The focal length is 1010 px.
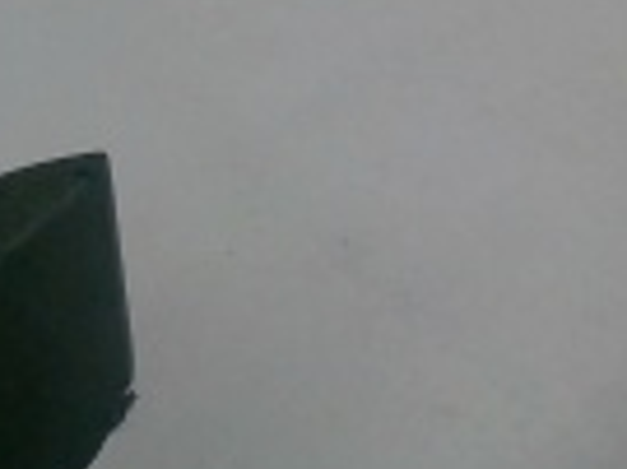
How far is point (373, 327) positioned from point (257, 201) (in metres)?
0.04

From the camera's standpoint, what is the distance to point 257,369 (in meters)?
0.18

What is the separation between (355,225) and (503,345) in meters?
0.04

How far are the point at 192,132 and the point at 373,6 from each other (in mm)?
61

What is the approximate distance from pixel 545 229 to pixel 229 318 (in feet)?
0.22

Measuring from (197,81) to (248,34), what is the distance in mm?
20

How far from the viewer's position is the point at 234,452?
167mm

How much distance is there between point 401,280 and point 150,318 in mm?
45

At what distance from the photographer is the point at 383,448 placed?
16.9 centimetres

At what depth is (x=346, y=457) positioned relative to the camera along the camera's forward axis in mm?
167

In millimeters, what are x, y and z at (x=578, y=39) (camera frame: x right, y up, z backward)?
(66, 49, -245)

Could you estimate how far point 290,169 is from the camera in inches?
8.13

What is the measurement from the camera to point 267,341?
180mm

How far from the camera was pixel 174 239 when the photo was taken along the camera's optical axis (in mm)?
193

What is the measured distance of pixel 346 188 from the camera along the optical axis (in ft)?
0.67

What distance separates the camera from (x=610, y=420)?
175 mm

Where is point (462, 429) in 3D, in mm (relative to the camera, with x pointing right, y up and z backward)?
(25, -33, -172)

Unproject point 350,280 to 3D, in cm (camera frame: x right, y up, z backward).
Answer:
(0.7, -0.8, -19.0)
